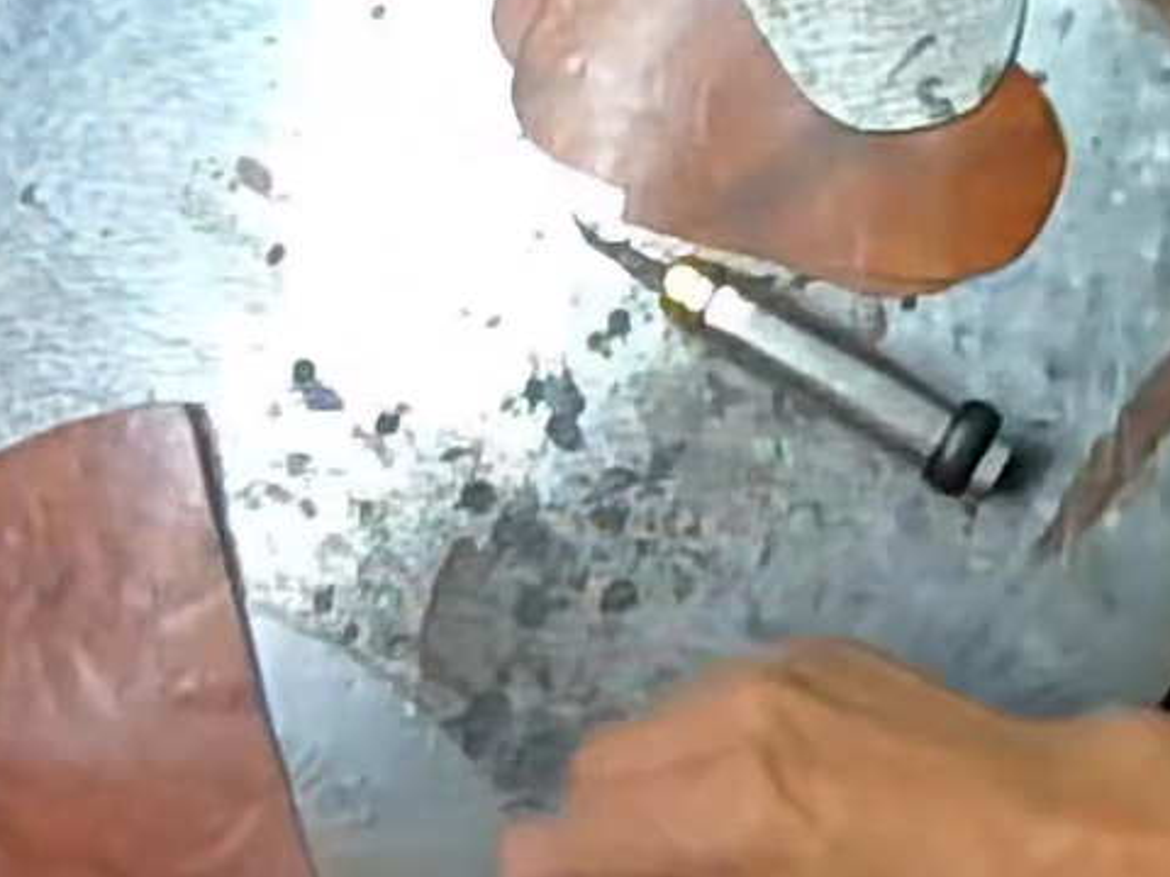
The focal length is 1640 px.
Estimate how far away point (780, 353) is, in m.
0.461
